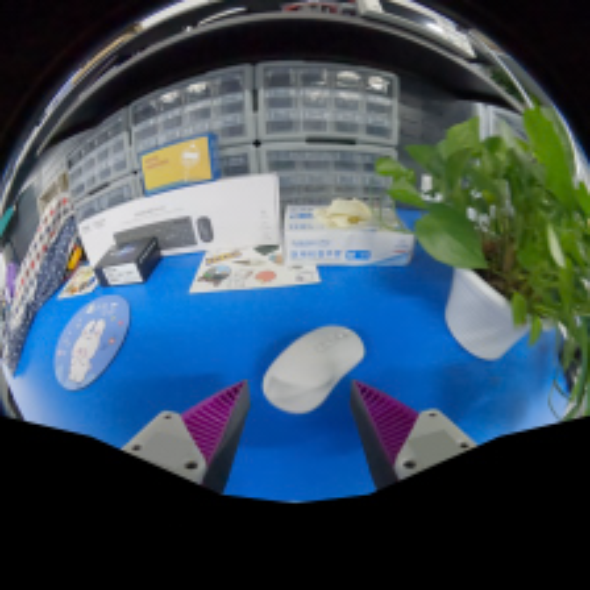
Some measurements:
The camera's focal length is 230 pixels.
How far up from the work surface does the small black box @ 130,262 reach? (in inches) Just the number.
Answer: 2.1
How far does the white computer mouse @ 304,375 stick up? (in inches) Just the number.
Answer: 1.4
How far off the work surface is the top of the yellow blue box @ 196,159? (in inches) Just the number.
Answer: 8.7
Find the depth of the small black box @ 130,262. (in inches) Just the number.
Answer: 13.3
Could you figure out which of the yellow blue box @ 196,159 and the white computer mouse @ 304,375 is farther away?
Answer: yellow blue box
